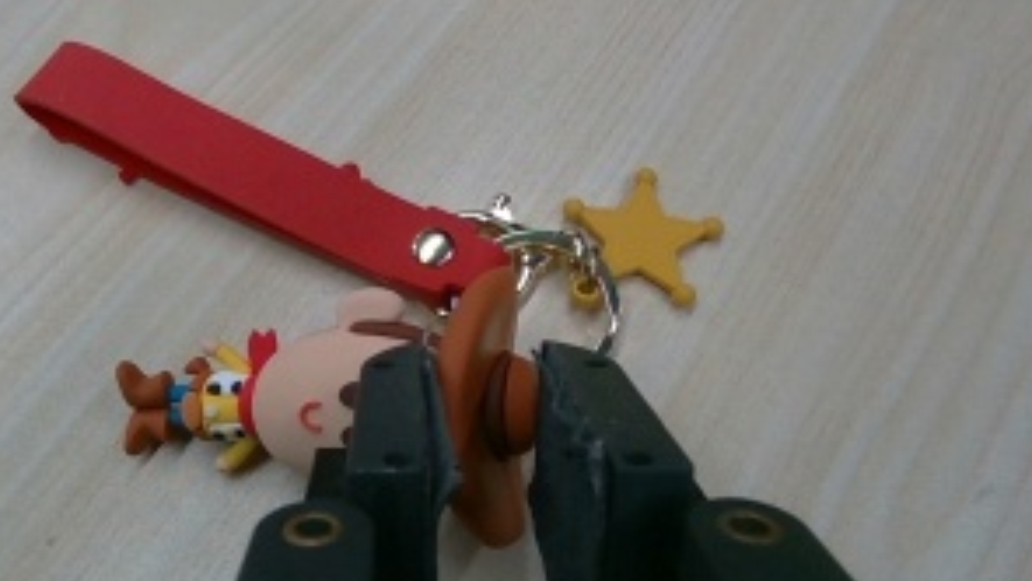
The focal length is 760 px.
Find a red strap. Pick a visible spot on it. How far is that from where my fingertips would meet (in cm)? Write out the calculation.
Where the fingertips would meet: at (488, 404), depth ≈ 11.4 cm
Red strap: at (180, 145), depth ≈ 14.6 cm
Forward = object depth − fingertip depth = 14.6 − 11.4 = 3.2 cm
Right of the fingertips ≈ -5.7 cm
Down from the fingertips ≈ -4.8 cm
Distance = √(forward² + right² + down²) = √(3.2² + (-5.7)² + (-4.8)²) = 8.1 cm
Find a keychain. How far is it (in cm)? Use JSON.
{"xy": [260, 397], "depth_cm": 10.9}
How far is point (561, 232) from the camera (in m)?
0.14
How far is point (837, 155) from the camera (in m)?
0.15
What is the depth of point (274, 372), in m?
0.11
